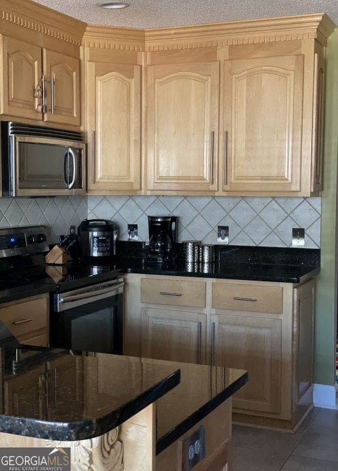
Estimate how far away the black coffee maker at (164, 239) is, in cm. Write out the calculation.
Endpoints: (162, 216), (161, 262)
Physical size ≈ 31.2 cm
Size in pixels = √((162 − 161)² + (262 − 216)²) = 46 px
Focal length ≈ 600 px
Distance = focal length × physical size / size in pixels = 600 × 31.2 / 46 = 407.0 cm
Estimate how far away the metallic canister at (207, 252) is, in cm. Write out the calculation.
Endpoints: (206, 244), (206, 263)
Physical size ≈ 12.9 cm
Size in pixels = 263 − 244 = 19 px
Distance = focal length × physical size / size in pixels = 600 × 12.9 / 19 = 407.4 cm
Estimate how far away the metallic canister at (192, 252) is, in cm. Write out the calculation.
Endpoints: (191, 240), (191, 263)
Physical size ≈ 14.7 cm
Size in pixels = 263 − 240 = 23 px
Distance = focal length × physical size / size in pixels = 600 × 14.7 / 23 = 383.5 cm
